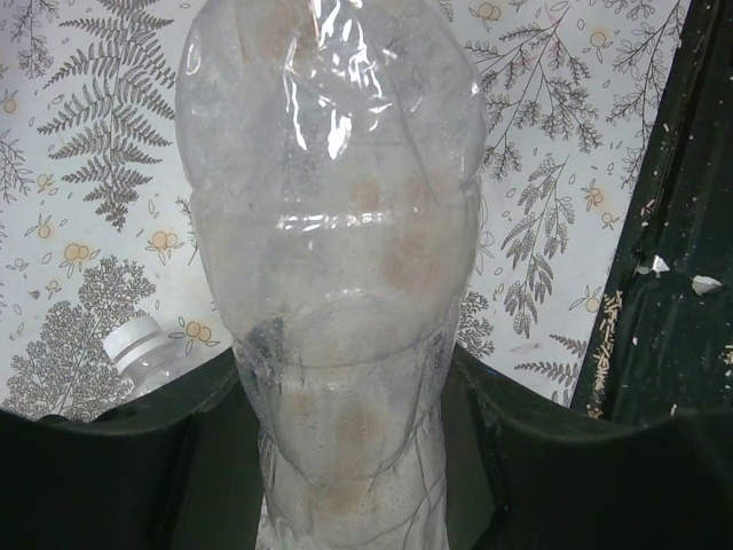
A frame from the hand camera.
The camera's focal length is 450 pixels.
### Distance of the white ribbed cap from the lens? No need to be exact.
238 mm

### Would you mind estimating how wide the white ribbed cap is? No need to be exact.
19 mm

